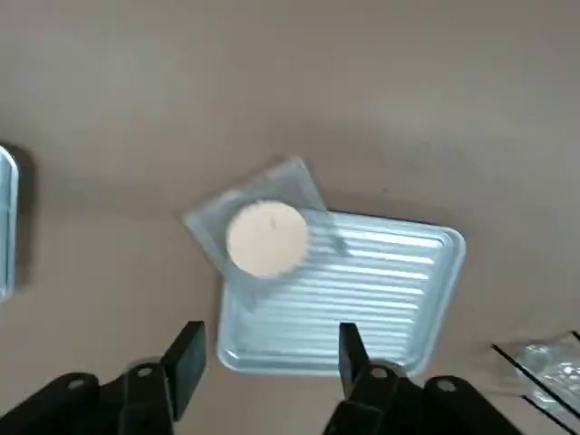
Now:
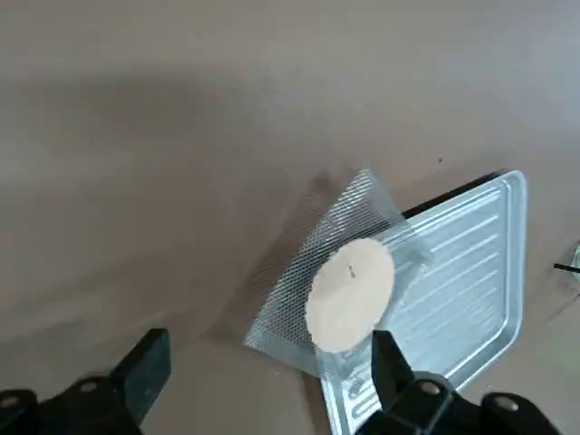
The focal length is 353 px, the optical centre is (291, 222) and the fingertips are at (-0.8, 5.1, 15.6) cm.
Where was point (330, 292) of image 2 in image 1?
[252, 226]
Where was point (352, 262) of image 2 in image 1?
[276, 218]
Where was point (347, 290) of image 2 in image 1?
[265, 233]
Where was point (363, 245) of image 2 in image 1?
[287, 210]
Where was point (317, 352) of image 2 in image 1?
[227, 260]
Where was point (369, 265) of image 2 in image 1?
[288, 227]
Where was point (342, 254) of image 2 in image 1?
[268, 206]
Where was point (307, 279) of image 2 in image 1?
[237, 207]
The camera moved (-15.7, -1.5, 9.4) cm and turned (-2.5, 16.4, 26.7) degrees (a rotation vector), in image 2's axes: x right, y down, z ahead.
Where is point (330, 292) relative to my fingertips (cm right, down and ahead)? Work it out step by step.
Match in image 1: (252, 226)
Lens distortion: small
Corrected for the turn = (252, 226) rotated by (2.5, -16.4, -26.7) degrees = (150, 254)
Disparity in x = 150 - 330 = -180 px
Pixels from centre = 150 - 291 = -141 px
Depth = (focal length * move right - pixels from centre * move ahead) / disparity = (353 * (-15.7) - (-141) * 9.4) / (-180) = (-5542.1 - (-1325.4)) / (-180) = -4216.7 / (-180) = 23.4 cm
Right of the camera = (x - centre x) * depth / focal length = (330 - 291) * 23.4 / 353 = 2.6 cm
Down from the camera = (y - centre y) * depth / focal length = (292 - 222) * 23.4 / 353 = 4.6 cm
From the fingertips = (right, down, depth) - fingertips = (2.6, 4.6, 23.4) - (-0.8, 5.1, 15.6) = (3.4, -0.5, 7.8) cm
Would the fingertips close on that exact spot? no
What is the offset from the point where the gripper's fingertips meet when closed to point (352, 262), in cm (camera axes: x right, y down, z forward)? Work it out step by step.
Match in image 1: (276, 218)
Lens distortion: small
Corrected for the turn = (276, 218) rotated by (2.5, -16.4, -26.7) degrees = (170, 234)
Disparity in x = 170 - 352 = -182 px
Pixels from centre = 170 - 291 = -121 px
Depth = (focal length * move right - pixels from centre * move ahead) / disparity = (353 * (-15.7) - (-121) * 9.4) / (-182) = (-5542.1 - (-1137.4)) / (-182) = -4404.7 / (-182) = 24.2 cm
Right of the camera = (x - centre x) * depth / focal length = (352 - 291) * 24.2 / 353 = 4.2 cm
Down from the camera = (y - centre y) * depth / focal length = (262 - 222) * 24.2 / 353 = 2.7 cm
From the fingertips = (right, down, depth) - fingertips = (4.2, 2.7, 24.2) - (-0.8, 5.1, 15.6) = (5.0, -2.4, 8.6) cm
Would the fingertips close on that exact spot? no
